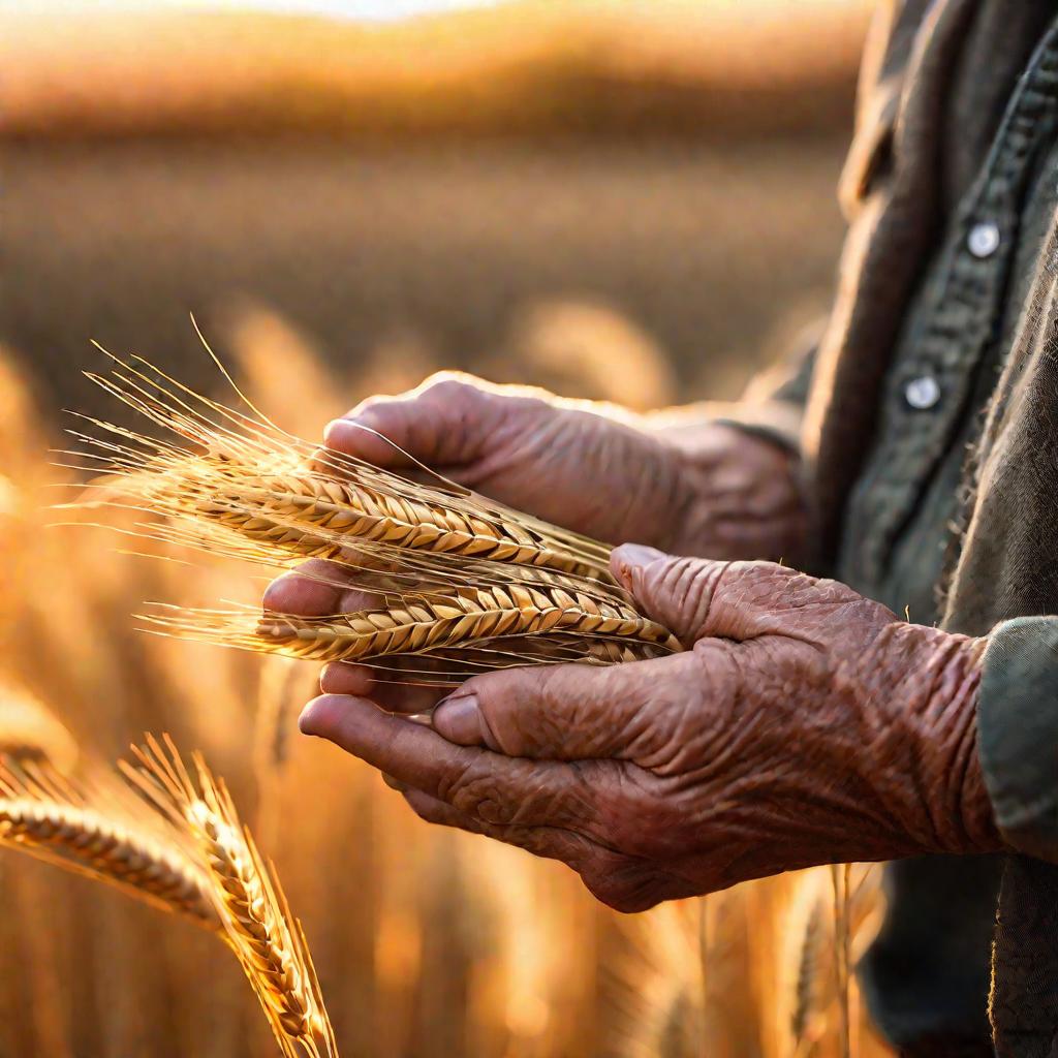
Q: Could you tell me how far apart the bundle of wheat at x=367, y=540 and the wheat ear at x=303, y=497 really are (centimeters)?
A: Just about 2.8 centimeters.
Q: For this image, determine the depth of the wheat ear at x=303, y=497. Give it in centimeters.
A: It's roughly 37.8 centimeters from the lens.
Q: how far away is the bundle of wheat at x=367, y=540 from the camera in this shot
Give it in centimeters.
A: The camera is 40.0 centimeters from the bundle of wheat at x=367, y=540.
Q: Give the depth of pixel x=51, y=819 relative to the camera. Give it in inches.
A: I'd estimate 17.0 inches.
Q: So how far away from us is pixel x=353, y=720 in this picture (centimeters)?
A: About 41.6 centimeters from the camera.
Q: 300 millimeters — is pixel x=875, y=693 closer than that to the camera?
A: no
